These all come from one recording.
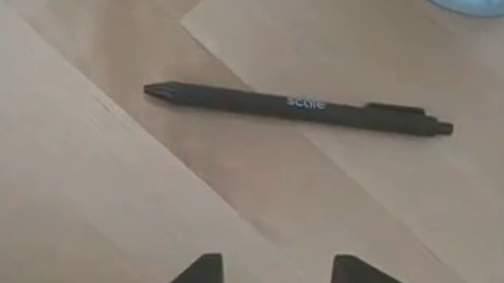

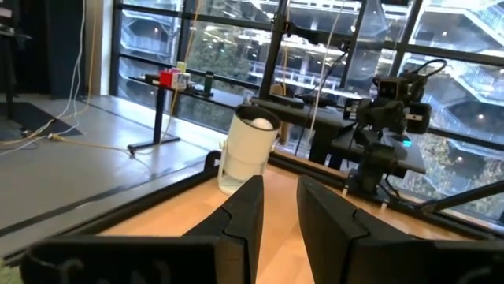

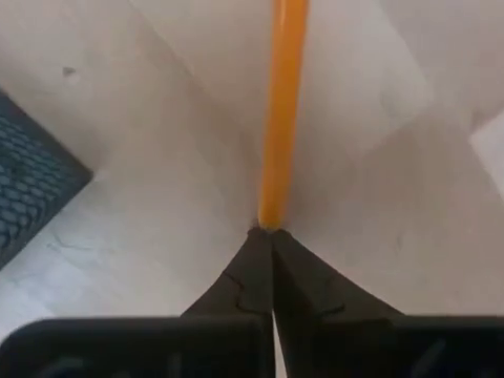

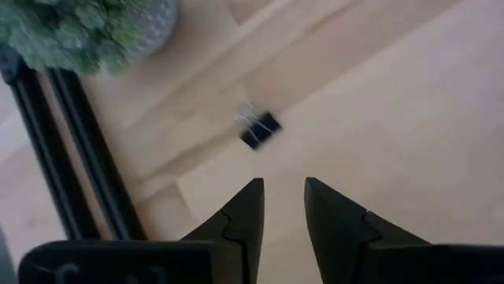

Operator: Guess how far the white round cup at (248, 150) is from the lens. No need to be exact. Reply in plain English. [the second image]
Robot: Maybe 534 mm.
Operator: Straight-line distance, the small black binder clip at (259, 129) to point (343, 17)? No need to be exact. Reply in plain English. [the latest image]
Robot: 119 mm
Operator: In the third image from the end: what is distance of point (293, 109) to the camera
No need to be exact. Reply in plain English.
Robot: Point (293, 109) sits about 1143 mm away.
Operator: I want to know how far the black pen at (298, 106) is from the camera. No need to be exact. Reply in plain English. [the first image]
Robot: The depth is 241 mm.
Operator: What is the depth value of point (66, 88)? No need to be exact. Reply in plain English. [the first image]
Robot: Depth: 230 mm.
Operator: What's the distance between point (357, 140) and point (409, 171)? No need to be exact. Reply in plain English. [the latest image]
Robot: About 46 mm.
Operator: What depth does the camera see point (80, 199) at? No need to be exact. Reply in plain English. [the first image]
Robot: The camera is 218 mm from point (80, 199).
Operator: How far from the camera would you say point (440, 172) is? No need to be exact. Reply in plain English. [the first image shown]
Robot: Roughly 250 mm.
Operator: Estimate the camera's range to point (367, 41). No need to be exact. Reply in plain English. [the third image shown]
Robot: 81 mm from the camera.
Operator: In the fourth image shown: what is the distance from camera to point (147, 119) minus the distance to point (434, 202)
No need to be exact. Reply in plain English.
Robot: by 69 mm
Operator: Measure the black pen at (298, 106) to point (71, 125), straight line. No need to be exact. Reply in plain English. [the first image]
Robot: It's about 102 mm.
